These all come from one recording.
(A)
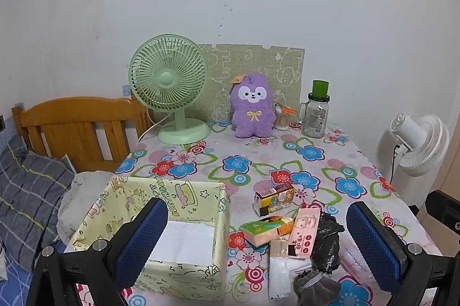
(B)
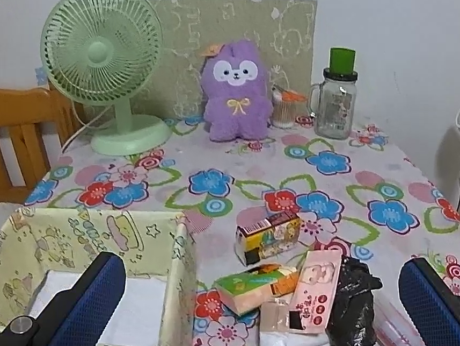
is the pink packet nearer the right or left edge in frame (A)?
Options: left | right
right
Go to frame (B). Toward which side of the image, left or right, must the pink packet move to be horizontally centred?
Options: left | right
left
